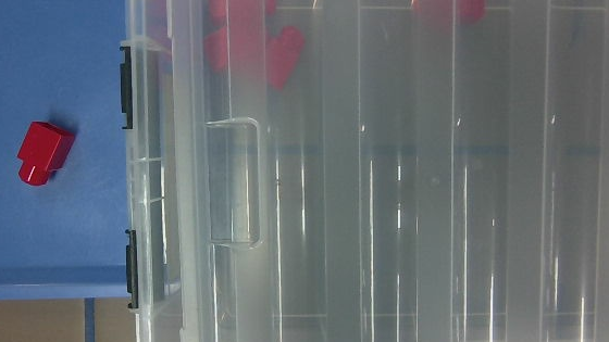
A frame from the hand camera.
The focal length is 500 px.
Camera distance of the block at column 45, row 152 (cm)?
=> 46.3 cm
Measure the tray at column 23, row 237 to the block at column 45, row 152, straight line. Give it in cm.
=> 9.5 cm
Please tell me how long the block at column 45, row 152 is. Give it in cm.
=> 6.0 cm
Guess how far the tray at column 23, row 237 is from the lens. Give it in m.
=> 0.496 m
